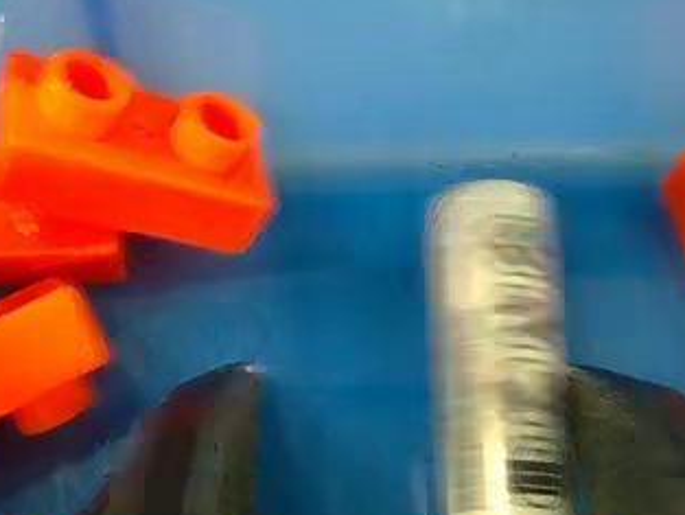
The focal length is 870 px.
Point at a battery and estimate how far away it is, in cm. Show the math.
Pixel: (491, 255)
Endpoints: (436, 397), (563, 390)
Size in pixels = sqrt((563 - 436)**2 + (397 - 390)**2) = 127 px
Physical size ~ 1.5 cm
Distance = focal length * physical size / size in pixels = 870 * 1.5 / 127 = 10.3 cm
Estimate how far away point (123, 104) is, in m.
0.095
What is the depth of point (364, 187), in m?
0.116
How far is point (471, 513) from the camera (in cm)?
9.6
